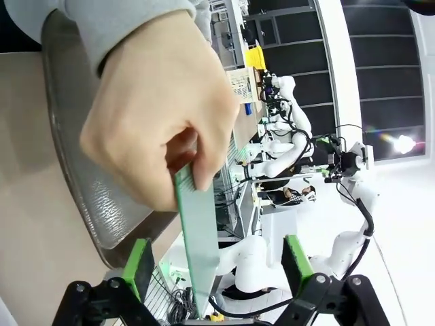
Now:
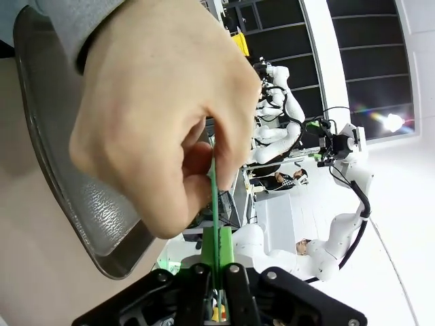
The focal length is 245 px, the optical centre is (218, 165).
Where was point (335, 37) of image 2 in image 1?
[352, 55]
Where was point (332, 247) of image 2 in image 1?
[333, 264]
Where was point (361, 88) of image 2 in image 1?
[374, 108]
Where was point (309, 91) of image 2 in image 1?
[323, 108]
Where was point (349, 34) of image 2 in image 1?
[366, 54]
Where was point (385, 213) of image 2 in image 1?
[390, 235]
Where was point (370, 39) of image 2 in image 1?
[386, 59]
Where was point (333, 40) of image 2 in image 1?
[349, 58]
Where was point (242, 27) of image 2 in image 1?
[260, 40]
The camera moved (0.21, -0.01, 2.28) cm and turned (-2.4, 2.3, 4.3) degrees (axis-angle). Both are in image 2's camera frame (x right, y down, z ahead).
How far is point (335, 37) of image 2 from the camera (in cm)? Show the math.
In image 1: (352, 55)
Lens distortion: too large to triangulate
Depth ≈ 492.7 cm
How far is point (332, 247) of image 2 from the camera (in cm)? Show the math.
In image 1: (333, 264)
Lens distortion: too large to triangulate
Depth ≈ 87.7 cm
